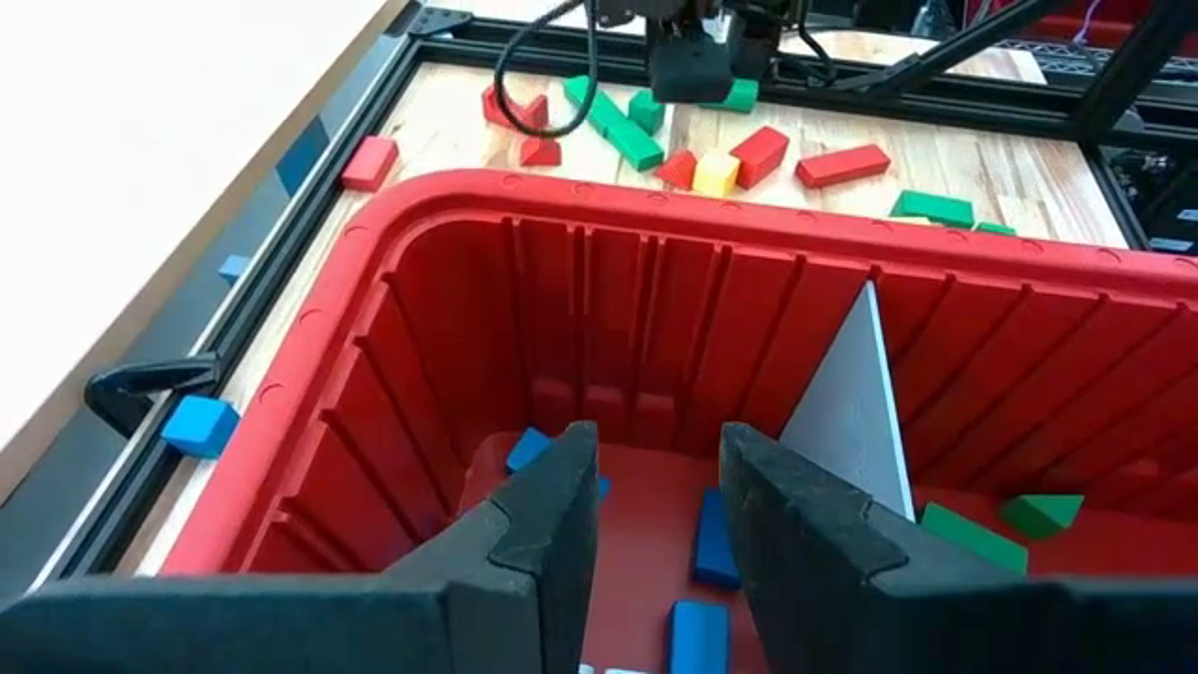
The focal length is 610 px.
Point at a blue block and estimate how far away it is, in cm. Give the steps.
Position in the image: (201, 424)
Edges: (185, 451), (218, 399)
Size in pixels = √((218 - 185)² + (451 - 399)²) = 62 px
True size ≈ 3.7 cm
Depth = focal length × true size / size in pixels = 610 × 3.7 / 62 = 36.4 cm
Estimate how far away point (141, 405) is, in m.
0.40
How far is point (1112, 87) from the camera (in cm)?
60.0
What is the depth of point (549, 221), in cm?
26.6
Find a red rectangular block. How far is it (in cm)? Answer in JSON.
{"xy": [858, 161], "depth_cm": 58.4}
